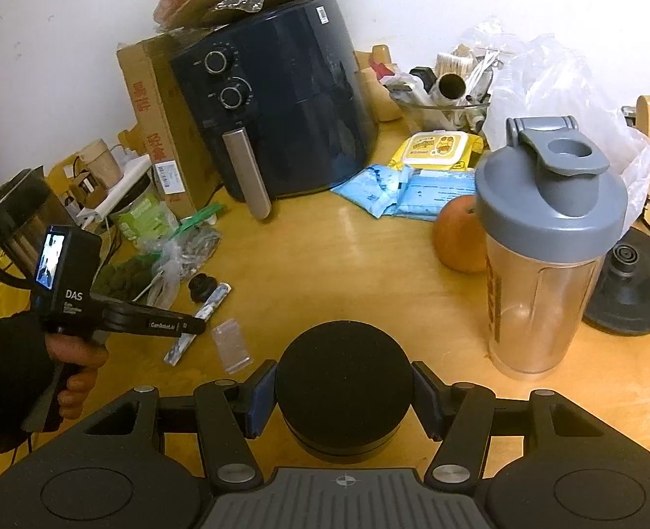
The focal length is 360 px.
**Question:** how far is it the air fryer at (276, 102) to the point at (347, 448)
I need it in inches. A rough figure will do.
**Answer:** Approximately 18 in.

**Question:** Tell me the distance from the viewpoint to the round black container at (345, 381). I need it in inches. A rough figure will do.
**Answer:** It's 5 in away.

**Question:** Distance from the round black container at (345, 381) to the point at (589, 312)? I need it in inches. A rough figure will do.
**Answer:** The distance is about 11 in.

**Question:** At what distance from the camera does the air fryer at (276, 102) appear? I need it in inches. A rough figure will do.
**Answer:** About 18 in.

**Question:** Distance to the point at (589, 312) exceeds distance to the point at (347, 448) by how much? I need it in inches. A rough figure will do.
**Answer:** The point at (589, 312) is 6 in farther back.

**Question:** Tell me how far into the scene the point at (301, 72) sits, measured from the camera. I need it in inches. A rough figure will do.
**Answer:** Somewhere near 17 in.

